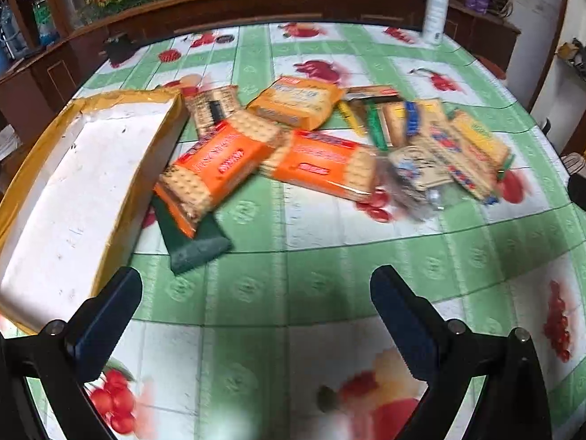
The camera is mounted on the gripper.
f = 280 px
Would pushing the orange-wrapped rectangular cracker packet @ (202,176) to the right, as seen from the camera, move it toward the orange cracker pack @ (297,102)? yes
Which side, right or left, should the arm veer to avoid clipping the box @ (67,223)? right
A caption banner slides in from one edge of the photo. From which edge, bottom or top, must it come to cover the orange cracker pack @ (297,102) before the orange-wrapped rectangular cracker packet @ (202,176)? top
